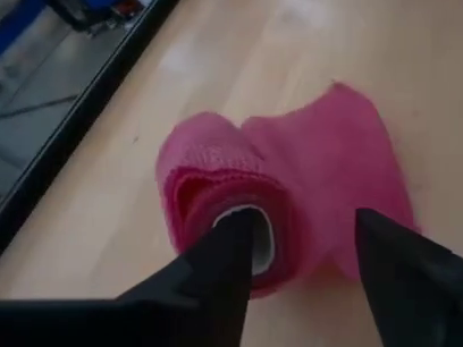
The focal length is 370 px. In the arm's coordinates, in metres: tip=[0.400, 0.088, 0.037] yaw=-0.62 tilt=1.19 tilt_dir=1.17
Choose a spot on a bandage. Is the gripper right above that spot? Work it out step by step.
Bandage: at (285, 200)
Where the gripper would land: (347, 278)
Offset right in the image ≈ -0.003 m
Offset up in the image ≈ 0.006 m
Image right, in the arm's axes = (cos(yaw), sin(yaw)) = (cos(-0.62), sin(-0.62)) = (0.814, -0.581)
Image up, in the arm's axes = (-sin(yaw), cos(yaw)) = (0.581, 0.814)
Move = offset right × image right + offset up × image up = -0.003 × (0.814, -0.581) + 0.006 × (0.581, 0.814) = (0.001, 0.007) m
Goal = tip + move = (0.400, 0.088) + (0.001, 0.007) = (0.401, 0.095) m
Distance to move = √(0.001² + 0.007²) = 0.007 m
Lined up (within 0.02 m)? 0.007 < 0.02, so yes
